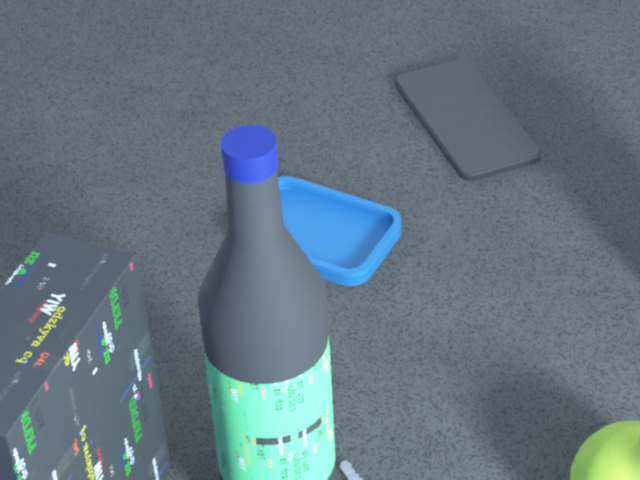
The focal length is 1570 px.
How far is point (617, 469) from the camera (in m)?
0.963
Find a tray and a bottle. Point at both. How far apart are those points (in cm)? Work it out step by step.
Tray: pixel (338, 229), depth: about 124.1 cm
Bottle: pixel (265, 330), depth: about 89.3 cm
Difference in the image plane: about 7.5 cm
Depth difference = 124.1 - 89.3 = 34.8 cm
Total distance = sqrt(difference in the image plane^2 + depth difference^2) = sqrt(7.5^2 + 34.8^2) = 35.6 cm
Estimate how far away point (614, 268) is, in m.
1.199
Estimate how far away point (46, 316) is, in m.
0.905
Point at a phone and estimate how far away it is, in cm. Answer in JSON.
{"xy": [467, 120], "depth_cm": 133.1}
